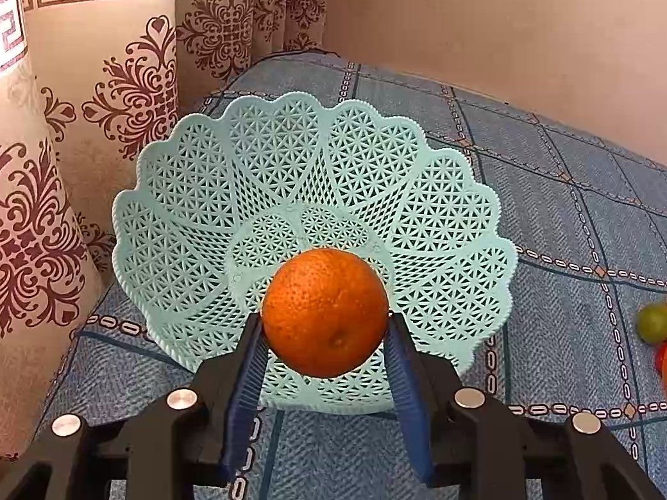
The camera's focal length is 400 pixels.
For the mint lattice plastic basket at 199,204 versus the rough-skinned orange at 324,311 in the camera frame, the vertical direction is up.
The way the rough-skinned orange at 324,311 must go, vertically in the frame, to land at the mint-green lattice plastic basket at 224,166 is up.
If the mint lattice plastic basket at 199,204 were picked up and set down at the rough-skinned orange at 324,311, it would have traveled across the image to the right.
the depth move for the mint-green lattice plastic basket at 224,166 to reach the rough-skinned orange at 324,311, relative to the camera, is closer
